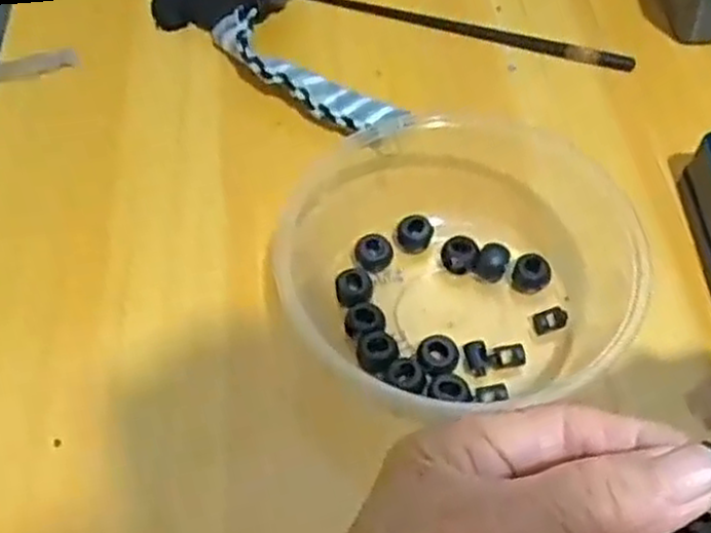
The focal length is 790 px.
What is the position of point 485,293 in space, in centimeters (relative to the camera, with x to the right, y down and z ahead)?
(6.0, 1.2, 36.3)

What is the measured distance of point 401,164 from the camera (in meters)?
0.401

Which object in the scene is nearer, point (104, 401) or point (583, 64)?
point (104, 401)

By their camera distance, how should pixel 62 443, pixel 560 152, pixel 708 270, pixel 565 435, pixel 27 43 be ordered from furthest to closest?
pixel 27 43 > pixel 560 152 > pixel 708 270 > pixel 62 443 > pixel 565 435

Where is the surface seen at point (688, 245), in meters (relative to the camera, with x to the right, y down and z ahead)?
(0.160, -0.010, 0.375)

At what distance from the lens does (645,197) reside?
0.391m

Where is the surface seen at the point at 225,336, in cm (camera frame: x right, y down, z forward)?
(-5.8, 3.1, 35.3)

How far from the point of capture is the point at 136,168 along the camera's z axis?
1.357 feet

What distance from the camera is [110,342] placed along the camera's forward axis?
1.155 ft

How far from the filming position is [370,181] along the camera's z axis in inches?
15.56

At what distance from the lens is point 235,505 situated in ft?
1.029

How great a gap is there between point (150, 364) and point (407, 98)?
0.202m

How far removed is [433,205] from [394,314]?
0.219ft

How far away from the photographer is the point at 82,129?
43.0 cm

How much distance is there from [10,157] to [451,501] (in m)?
0.324

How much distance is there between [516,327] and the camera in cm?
35.1

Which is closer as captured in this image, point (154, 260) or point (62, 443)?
point (62, 443)

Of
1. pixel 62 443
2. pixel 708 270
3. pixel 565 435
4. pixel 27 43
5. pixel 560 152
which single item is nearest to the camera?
pixel 565 435

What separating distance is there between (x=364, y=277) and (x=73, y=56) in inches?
9.42

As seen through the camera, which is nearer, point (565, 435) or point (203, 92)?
point (565, 435)

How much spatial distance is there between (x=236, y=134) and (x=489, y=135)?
0.445 feet

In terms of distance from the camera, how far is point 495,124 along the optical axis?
0.420 meters

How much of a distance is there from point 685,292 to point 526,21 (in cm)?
19.9
